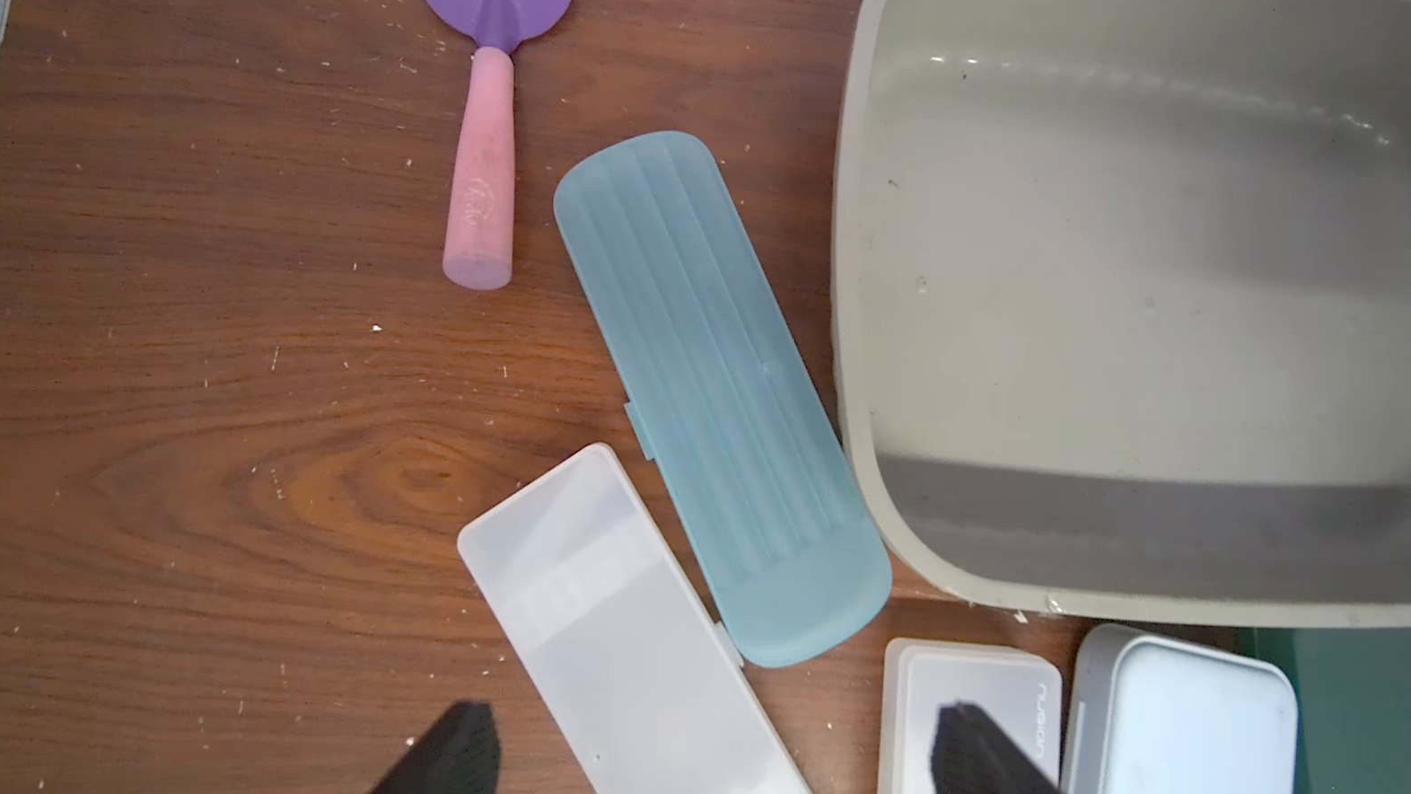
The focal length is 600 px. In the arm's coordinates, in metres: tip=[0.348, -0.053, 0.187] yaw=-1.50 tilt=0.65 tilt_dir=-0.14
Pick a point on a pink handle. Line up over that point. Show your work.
Pink handle: at (484, 180)
Going straight down, the gripper lands at: (656, 558)
Error right in the image ≈ -0.074 m
Error up in the image ≈ 0.144 m
Image right, in the arm's axes = (cos(yaw), sin(yaw)) = (cos(-1.50), sin(-1.50)) = (0.071, -0.997)
Image up, in the arm's axes = (-sin(yaw), cos(yaw)) = (0.997, 0.071)
Move = error right * image right + error up * image up = -0.074 * (0.071, -0.997) + 0.144 * (0.997, 0.071) = (0.138, 0.084) m
Goal = tip + move = (0.348, -0.053) + (0.138, 0.084) = (0.486, 0.031) m
Length of the move = sqrt(0.138^2 + 0.084^2) = 0.162 m
Lined up to begin with (within 0.02 m)? 0.162 >= 0.02, so no
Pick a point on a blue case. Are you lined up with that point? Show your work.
Blue case: at (723, 408)
Going straight down, the gripper lands at: (656, 558)
Error right in the image ≈ 0.028 m
Error up in the image ≈ 0.058 m
Image right, in the arm's axes = (cos(yaw), sin(yaw)) = (cos(-1.50), sin(-1.50)) = (0.071, -0.997)
Image up, in the arm's axes = (-sin(yaw), cos(yaw)) = (0.997, 0.071)
Move = error right * image right + error up * image up = 0.028 * (0.071, -0.997) + 0.058 * (0.997, 0.071) = (0.060, -0.024) m
Goal = tip + move = (0.348, -0.053) + (0.060, -0.024) = (0.408, -0.077) m
Length of the move = sqrt(0.060^2 + (-0.024)^2) = 0.065 m
Lined up (within 0.02 m)? 0.065 >= 0.02, so no
